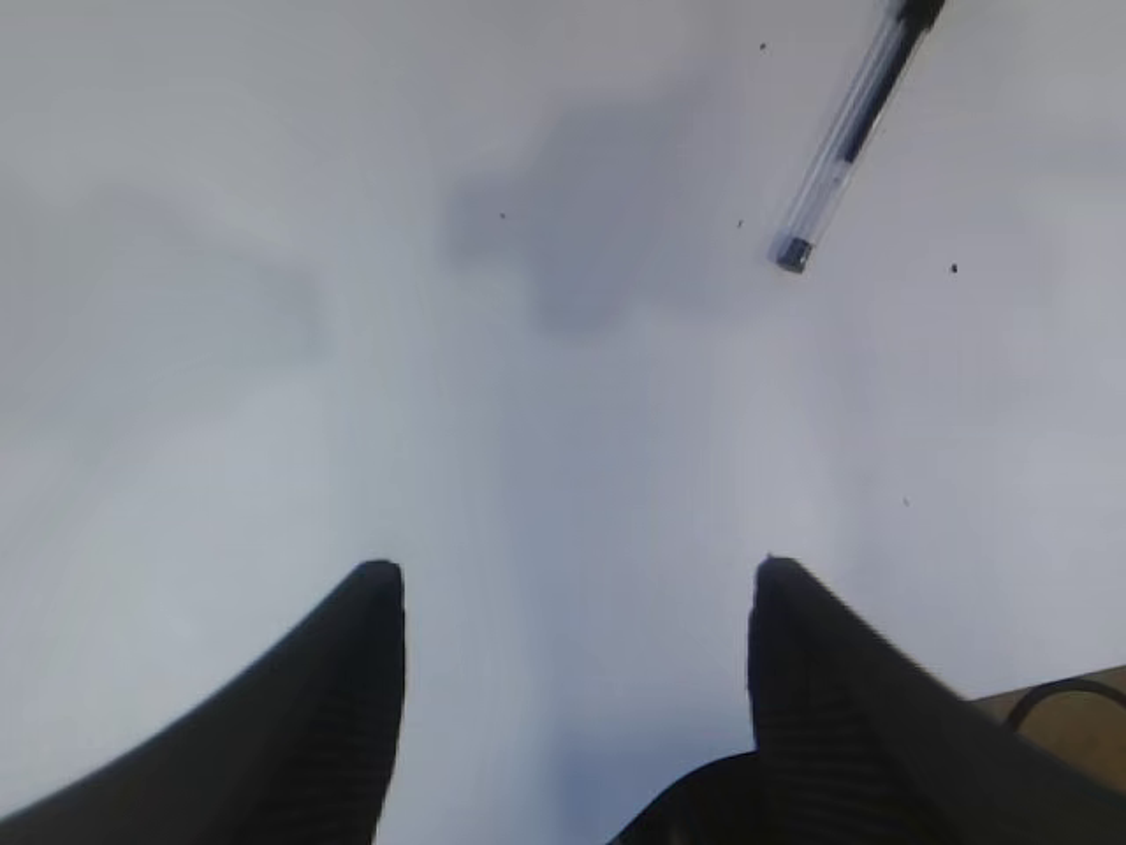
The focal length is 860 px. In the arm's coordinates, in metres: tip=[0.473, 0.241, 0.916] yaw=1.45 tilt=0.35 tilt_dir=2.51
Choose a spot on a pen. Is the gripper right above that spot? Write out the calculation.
Pen: at (901, 34)
Where the gripper would land: (488, 470)
Gap right in the image ≈ 0.126 m
Gap up in the image ≈ 0.133 m
Image right, in the arm's axes = (cos(yaw), sin(yaw)) = (cos(1.45), sin(1.45)) = (0.121, 0.993)
Image up, in the arm's axes = (-sin(yaw), cos(yaw)) = (-0.993, 0.121)
Move = gap right × image right + gap up × image up = 0.126 × (0.121, 0.993) + 0.133 × (-0.993, 0.121) = (-0.117, 0.141) m
Target = tip + move = (0.473, 0.241) + (-0.117, 0.141) = (0.356, 0.382) m
Length of the move = √((-0.117)² + 0.141²) = 0.183 m
Lined up (within 0.02 m)? 0.183 ≥ 0.02, so no
